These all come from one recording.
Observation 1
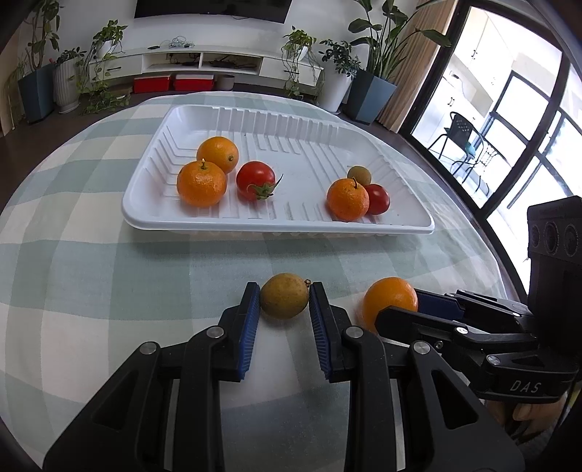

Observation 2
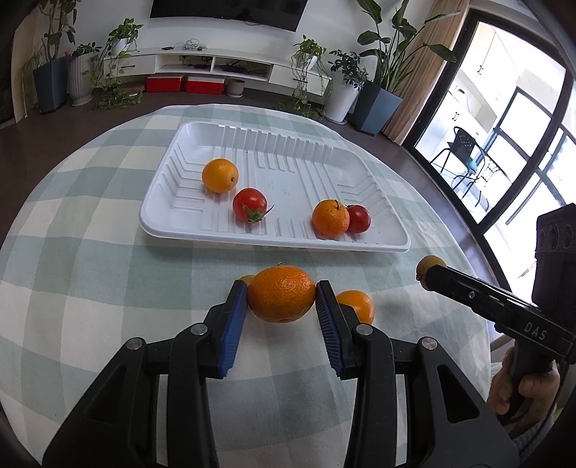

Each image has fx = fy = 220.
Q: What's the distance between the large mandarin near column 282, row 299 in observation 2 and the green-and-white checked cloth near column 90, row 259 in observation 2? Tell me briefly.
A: Straight line: 182 mm.
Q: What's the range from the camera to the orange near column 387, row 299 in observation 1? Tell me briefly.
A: Looks like 128 mm.
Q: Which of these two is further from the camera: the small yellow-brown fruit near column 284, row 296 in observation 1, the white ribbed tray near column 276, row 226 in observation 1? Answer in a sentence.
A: That's the white ribbed tray.
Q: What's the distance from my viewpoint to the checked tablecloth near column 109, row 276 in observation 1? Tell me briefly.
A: Roughly 122 mm.
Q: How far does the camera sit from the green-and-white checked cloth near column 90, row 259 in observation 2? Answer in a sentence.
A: That's 149 mm.
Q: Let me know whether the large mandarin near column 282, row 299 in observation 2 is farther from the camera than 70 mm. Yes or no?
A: yes
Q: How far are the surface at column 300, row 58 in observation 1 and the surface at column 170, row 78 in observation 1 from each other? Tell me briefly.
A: About 1222 mm, straight-line.
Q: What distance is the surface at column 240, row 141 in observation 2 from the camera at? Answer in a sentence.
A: Its depth is about 323 mm.
